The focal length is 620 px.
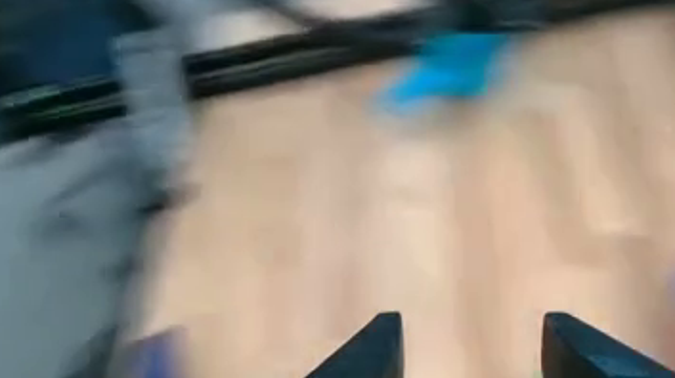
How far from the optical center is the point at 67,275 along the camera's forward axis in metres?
1.58

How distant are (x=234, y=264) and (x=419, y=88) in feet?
0.86

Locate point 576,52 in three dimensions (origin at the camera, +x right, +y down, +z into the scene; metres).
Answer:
(0.269, -0.154, 0.675)

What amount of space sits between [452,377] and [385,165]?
0.25 metres

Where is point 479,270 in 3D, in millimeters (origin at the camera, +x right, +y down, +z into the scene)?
(124, 71, 528)

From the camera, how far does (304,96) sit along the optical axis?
766 millimetres

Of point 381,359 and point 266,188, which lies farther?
point 266,188

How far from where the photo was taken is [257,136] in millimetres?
742

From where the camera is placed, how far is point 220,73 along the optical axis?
2.706 feet

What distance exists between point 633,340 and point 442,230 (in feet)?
0.64

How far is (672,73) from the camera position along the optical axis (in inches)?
24.10

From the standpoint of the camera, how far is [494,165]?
1.979 ft

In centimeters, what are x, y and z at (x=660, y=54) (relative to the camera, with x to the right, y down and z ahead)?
(34.7, -14.6, 63.4)

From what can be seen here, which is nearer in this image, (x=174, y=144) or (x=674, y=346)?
(x=674, y=346)

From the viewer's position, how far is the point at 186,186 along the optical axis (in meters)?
0.72

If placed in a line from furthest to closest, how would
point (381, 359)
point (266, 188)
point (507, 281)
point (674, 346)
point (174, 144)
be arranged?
point (174, 144)
point (266, 188)
point (507, 281)
point (674, 346)
point (381, 359)

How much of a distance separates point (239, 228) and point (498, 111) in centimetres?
29.6

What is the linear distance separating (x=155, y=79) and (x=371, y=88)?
0.823 ft

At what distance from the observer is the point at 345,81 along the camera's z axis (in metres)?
0.76

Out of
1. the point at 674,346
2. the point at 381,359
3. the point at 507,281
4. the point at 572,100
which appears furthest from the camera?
the point at 572,100

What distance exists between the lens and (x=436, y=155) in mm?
635

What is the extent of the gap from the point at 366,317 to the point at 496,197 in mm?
168

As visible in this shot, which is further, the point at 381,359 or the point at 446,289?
the point at 446,289
